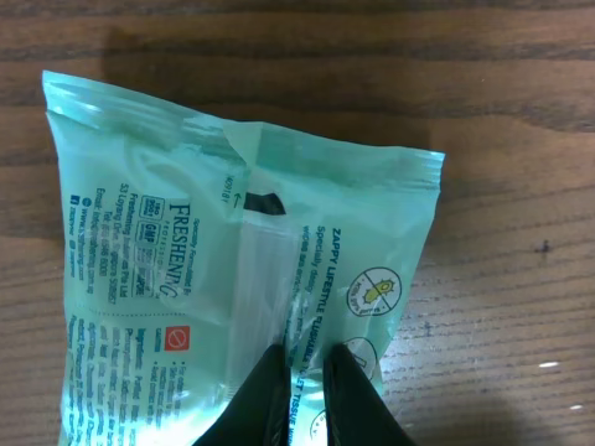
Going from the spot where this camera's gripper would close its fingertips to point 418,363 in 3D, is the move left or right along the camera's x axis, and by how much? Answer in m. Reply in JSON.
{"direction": "right", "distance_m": 0.034}

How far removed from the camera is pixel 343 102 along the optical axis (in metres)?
0.099

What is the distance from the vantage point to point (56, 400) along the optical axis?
11.6cm

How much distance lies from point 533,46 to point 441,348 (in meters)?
0.083

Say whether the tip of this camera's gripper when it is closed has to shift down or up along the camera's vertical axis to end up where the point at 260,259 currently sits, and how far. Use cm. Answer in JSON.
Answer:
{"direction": "up", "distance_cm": 2.6}

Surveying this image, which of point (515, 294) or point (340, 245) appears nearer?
point (340, 245)

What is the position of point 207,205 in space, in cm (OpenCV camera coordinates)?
(-2.0, -0.4, 8.9)

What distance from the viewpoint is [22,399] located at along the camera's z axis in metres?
0.116

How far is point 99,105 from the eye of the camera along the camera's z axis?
8.6cm

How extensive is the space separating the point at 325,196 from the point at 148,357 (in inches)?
2.13

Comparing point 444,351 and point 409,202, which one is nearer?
point 409,202

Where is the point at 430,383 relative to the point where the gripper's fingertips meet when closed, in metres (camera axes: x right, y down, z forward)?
(0.038, 0.013, 0.021)

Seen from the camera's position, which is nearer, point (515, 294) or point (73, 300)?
point (73, 300)

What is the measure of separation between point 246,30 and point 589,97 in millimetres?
87

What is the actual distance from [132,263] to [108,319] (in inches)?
0.53

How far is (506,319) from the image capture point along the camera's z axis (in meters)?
0.112

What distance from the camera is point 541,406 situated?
0.118 meters

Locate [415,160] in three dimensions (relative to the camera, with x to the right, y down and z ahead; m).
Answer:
(0.027, -0.014, 0.090)

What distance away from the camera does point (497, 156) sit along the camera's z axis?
10.2 centimetres

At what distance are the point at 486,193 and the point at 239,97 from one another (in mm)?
68

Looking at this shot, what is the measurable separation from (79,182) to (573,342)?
0.136m

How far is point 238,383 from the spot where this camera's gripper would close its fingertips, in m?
0.015

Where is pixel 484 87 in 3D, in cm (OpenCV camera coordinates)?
(4.6, -3.4, 9.8)

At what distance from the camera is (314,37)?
9.5 cm

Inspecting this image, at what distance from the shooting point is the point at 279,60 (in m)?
0.096
